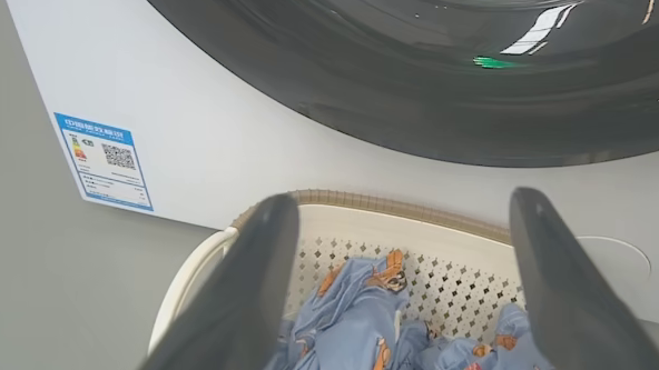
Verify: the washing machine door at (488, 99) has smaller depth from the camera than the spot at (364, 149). Yes.
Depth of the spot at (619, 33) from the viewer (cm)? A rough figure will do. 27 cm from the camera.
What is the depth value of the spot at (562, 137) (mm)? Around 309 mm.
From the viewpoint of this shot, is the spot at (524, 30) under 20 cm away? No.
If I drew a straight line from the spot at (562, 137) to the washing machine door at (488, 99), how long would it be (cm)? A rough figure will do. Around 5 cm.
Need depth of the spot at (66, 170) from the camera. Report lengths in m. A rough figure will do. Close to 0.62 m.
